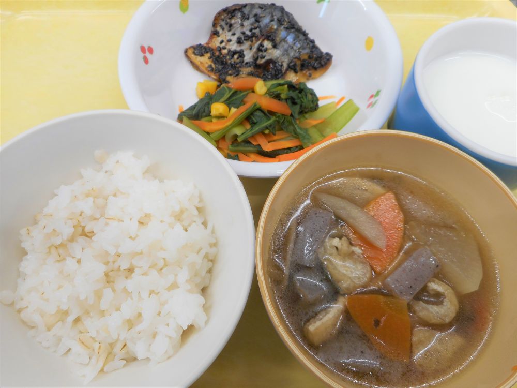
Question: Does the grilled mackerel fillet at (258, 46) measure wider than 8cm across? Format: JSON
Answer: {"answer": false}

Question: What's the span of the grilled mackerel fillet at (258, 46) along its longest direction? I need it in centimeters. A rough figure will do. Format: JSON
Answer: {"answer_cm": 8}

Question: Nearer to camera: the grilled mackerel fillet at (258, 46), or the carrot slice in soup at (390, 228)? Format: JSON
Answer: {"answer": "carrot slice in soup"}

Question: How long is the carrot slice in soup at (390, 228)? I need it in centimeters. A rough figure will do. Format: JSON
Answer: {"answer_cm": 3}

